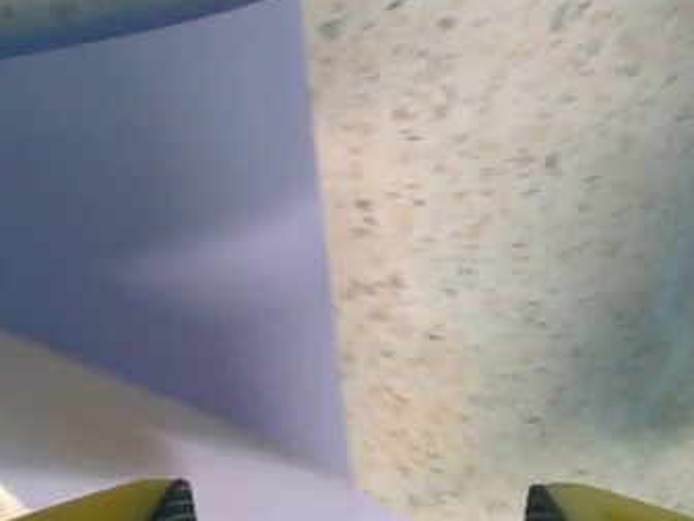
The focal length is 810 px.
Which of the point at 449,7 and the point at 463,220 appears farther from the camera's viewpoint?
the point at 463,220

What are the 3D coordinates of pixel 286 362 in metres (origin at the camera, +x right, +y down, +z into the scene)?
(-0.011, 0.018, 0.148)

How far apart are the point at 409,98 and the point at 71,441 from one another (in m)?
0.08

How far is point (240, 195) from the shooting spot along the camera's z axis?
0.13 metres

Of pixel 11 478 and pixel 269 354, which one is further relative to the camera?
pixel 269 354

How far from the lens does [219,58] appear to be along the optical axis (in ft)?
0.40

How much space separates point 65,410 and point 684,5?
17.5cm

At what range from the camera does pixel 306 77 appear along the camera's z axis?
13.3 cm

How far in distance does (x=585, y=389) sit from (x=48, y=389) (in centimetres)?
15.2

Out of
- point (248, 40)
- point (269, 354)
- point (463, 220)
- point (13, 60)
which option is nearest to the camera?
point (13, 60)

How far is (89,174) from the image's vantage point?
0.11 metres

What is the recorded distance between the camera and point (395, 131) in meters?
0.15

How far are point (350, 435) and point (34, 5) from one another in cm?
10.2

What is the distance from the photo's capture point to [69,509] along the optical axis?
0.08m

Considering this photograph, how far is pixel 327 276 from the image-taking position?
149 millimetres

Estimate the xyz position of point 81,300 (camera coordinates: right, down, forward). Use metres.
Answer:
(-0.039, 0.006, 0.118)

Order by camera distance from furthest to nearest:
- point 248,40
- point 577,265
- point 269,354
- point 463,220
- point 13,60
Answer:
point 577,265, point 463,220, point 269,354, point 248,40, point 13,60

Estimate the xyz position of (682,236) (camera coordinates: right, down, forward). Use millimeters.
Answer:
(99, -7, 236)

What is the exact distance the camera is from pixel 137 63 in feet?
0.37

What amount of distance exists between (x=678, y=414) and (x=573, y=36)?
15.0 cm

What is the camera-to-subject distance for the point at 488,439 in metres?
0.20

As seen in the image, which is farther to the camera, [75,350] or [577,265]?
[577,265]

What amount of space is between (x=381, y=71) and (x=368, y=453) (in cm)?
7.9
